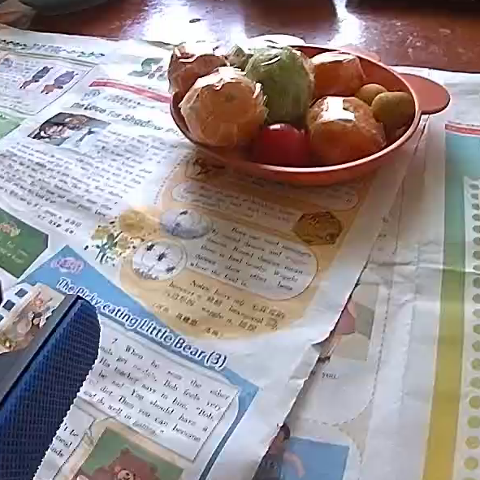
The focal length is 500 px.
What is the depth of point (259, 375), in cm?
18.5
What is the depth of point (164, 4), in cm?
53.1
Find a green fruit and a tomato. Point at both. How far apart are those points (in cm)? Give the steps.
Green fruit: at (281, 82), depth ≈ 27.7 cm
Tomato: at (281, 144), depth ≈ 26.0 cm
Offset in the image plane ≈ 3.6 cm
Depth offset = 27.7 - 26.0 = 1.7 cm
Straight-line distance = √(offset in the image plane² + depth offset²) = √(3.6² + 1.7²) = 4.0 cm
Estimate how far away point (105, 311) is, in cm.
21.1
